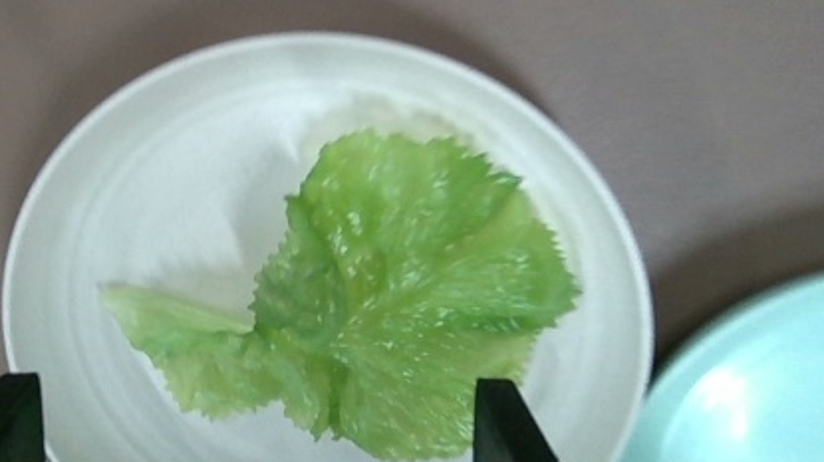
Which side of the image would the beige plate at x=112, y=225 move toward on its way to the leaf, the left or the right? right
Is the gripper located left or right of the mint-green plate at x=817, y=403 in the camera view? left
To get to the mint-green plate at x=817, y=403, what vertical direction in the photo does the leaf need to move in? down
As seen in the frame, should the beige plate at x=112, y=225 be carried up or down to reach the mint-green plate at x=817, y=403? down
